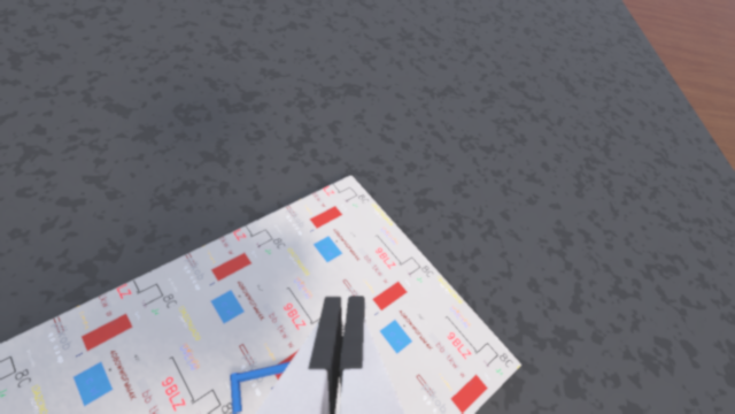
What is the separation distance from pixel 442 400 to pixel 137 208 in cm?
19.9

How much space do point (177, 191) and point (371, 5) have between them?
0.976ft

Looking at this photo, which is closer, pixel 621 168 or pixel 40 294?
pixel 40 294

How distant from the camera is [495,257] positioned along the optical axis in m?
0.257

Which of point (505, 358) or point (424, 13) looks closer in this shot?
point (505, 358)

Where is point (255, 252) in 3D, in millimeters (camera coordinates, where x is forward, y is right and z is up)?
(215, -61, -25)

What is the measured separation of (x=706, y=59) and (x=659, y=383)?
233.2 cm

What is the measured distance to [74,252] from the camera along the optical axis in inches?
8.38

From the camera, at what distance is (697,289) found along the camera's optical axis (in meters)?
0.269

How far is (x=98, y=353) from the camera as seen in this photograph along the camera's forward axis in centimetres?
17.4

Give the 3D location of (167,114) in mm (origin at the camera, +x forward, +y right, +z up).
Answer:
(283, -142, 66)

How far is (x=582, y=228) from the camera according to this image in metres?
0.284

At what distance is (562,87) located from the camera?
1.279ft

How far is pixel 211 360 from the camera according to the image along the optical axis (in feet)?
0.590

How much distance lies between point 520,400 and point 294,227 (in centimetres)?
15.2

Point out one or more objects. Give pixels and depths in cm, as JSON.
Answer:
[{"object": "hex key", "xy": [249, 376], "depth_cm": 17.5}, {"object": "book", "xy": [260, 322], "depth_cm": 19.4}]

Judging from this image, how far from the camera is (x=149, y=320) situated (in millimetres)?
186

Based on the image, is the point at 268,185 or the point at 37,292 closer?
the point at 37,292
